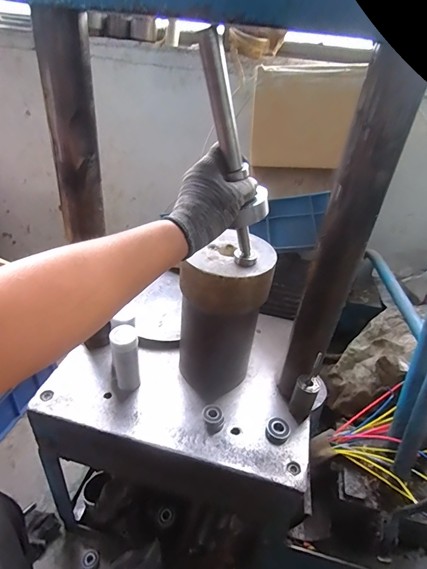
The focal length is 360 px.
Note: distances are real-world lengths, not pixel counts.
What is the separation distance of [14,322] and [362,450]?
2.026 ft

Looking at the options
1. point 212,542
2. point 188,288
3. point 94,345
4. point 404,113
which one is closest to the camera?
point 404,113

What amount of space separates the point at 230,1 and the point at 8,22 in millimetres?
1093

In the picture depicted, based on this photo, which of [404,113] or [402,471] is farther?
[402,471]

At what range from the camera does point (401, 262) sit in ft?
3.54

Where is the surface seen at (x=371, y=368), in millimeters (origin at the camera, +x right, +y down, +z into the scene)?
(328, 174, 744)

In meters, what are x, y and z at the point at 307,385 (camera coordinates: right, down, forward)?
(0.152, 0.164, 0.583)

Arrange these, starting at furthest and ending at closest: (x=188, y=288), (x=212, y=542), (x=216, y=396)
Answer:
(x=212, y=542)
(x=216, y=396)
(x=188, y=288)

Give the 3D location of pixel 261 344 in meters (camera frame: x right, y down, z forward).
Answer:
(0.100, 0.126, 0.752)

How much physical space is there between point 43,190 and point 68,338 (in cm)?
106.7

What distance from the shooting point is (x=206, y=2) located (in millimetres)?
319

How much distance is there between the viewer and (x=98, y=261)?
33.5 centimetres

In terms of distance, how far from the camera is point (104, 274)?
0.34m

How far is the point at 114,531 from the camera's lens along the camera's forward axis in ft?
2.62

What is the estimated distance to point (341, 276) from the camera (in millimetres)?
502

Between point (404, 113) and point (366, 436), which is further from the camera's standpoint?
point (366, 436)

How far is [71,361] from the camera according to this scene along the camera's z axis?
0.68m

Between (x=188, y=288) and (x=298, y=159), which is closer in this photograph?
(x=188, y=288)

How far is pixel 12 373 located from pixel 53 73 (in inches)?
15.13

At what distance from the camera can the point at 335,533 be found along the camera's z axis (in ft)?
2.08

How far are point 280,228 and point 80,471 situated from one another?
2.576 ft

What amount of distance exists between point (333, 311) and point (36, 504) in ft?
2.75

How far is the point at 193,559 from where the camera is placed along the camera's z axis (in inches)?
30.01
